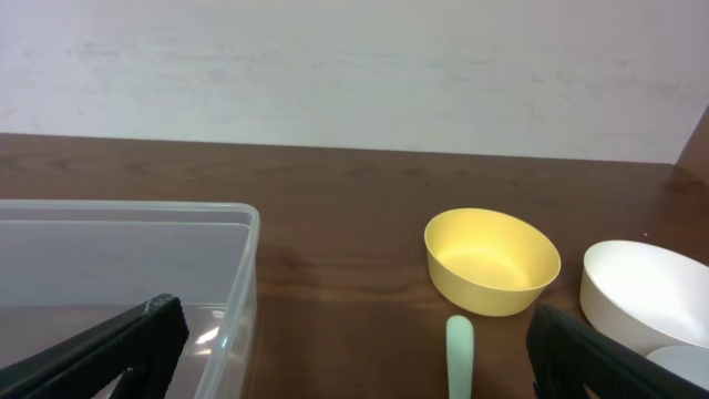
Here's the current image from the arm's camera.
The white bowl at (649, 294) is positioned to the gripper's right.
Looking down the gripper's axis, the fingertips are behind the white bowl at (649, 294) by 8 inches.
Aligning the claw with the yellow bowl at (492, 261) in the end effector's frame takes 6 inches right and 6 inches down.
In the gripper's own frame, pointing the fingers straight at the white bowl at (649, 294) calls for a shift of 11 inches right and 6 inches down.
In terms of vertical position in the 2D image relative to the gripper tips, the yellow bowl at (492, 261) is further up.
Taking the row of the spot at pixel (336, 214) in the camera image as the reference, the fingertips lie below it.
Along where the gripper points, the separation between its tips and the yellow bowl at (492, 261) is 10 inches.
